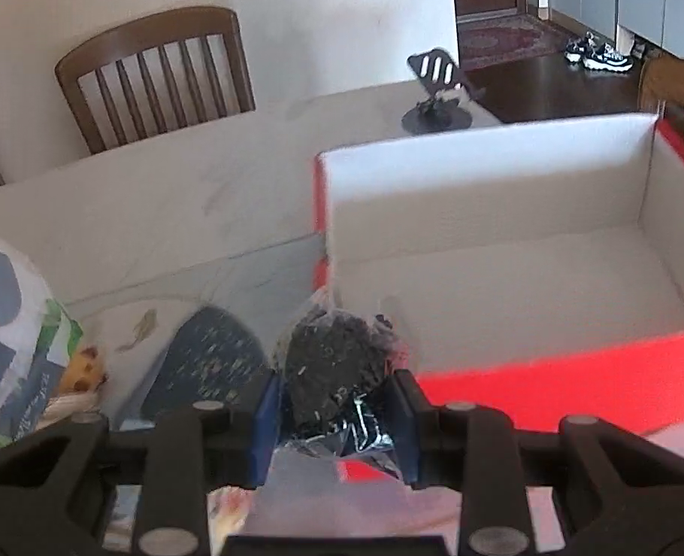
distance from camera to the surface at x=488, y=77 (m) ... 2.20
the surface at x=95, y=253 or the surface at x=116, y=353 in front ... surface at x=116, y=353
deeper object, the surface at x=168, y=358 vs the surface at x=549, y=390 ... surface at x=168, y=358
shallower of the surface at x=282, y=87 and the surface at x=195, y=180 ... surface at x=195, y=180
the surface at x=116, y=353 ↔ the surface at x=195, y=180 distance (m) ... 0.23
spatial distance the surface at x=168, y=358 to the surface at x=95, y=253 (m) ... 0.18
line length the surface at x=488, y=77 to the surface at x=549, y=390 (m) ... 2.21
